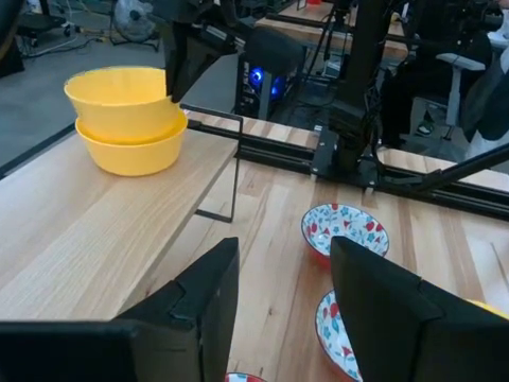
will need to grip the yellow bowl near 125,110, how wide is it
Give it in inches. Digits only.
4.0
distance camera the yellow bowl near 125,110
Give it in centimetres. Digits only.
33.2
